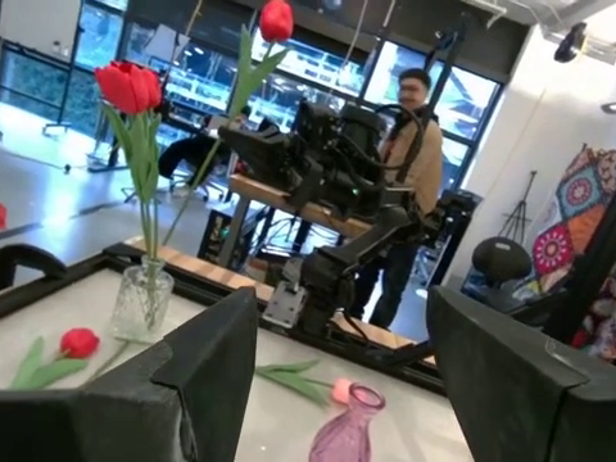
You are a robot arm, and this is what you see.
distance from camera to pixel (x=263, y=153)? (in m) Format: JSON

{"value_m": 0.499}

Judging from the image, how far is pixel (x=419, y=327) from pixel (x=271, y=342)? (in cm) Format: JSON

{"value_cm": 279.5}

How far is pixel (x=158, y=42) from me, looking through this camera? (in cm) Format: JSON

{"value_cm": 411.0}

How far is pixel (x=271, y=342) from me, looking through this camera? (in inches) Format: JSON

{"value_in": 25.5}

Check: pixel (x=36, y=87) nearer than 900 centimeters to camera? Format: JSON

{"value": true}

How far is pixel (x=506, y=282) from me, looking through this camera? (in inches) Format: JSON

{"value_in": 116.1}

